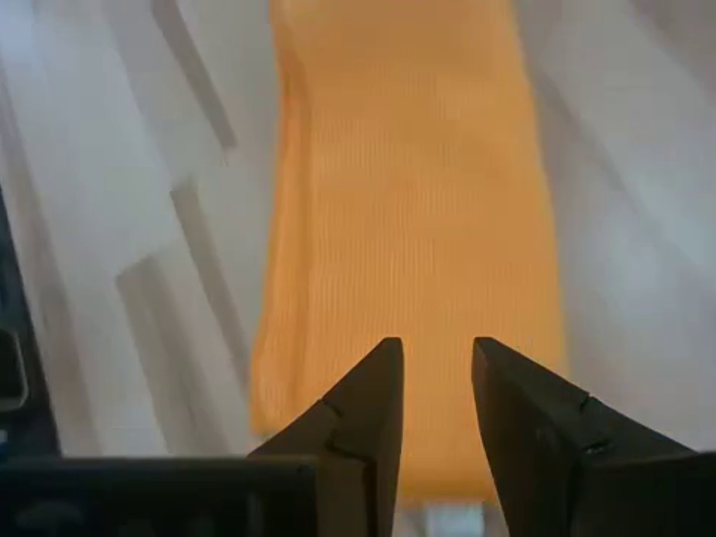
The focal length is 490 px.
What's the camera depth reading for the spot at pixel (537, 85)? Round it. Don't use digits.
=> twenty centimetres
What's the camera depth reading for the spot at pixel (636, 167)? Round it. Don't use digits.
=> eighteen centimetres
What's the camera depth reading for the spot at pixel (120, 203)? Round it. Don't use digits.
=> twenty-six centimetres
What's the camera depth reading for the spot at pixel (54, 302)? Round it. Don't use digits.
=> twenty-six centimetres
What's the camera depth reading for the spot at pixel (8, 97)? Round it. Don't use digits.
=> thirty-one centimetres
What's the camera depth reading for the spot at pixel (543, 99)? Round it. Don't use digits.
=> twenty centimetres
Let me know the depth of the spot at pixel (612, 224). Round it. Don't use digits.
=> eighteen centimetres
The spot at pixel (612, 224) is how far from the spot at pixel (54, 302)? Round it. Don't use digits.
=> twenty-seven centimetres
